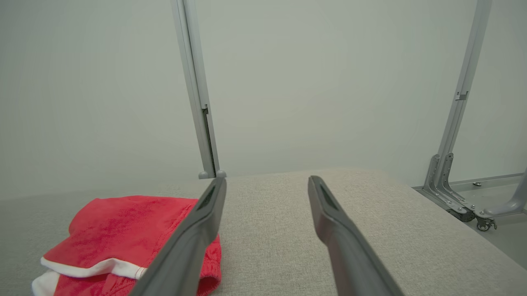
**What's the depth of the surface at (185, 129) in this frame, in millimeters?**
about 762mm

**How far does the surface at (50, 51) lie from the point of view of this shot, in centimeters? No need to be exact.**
about 63cm

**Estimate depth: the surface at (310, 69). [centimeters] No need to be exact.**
about 71cm

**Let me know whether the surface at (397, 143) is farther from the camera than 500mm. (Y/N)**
Y

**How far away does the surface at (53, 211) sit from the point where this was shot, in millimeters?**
about 388mm

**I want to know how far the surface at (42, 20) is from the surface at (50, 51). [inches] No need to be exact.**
about 4in

